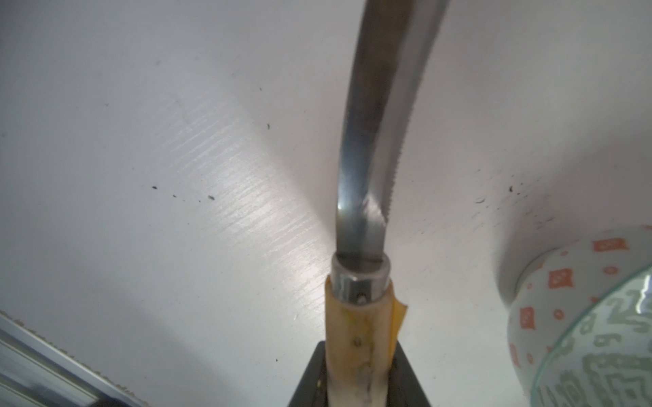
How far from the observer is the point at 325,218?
12.6 centimetres

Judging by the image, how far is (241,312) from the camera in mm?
143

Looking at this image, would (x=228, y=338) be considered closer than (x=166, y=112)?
No

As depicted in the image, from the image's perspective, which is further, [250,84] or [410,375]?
[250,84]

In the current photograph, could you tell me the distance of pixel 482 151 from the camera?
0.119 meters

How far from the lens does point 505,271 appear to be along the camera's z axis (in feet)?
0.477

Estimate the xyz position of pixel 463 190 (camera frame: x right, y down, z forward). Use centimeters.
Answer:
(6.6, -1.3, 12.5)

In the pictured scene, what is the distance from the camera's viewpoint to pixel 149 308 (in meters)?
0.137

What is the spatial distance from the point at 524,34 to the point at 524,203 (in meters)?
0.078

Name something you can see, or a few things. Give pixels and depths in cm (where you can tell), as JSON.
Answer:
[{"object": "grey-bladed small sickle", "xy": [373, 140]}, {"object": "round patterned bowl", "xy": [582, 334], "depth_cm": 14.5}]

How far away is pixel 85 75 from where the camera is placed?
9.6 centimetres

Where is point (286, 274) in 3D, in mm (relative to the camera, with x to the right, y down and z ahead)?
(-33, 33, 136)

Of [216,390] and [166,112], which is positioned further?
[216,390]

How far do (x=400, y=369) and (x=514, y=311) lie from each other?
99 mm

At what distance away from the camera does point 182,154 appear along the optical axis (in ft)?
0.358

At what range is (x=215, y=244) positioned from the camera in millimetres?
126

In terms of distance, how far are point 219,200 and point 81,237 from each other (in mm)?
74

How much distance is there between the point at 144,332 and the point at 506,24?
25.0 centimetres
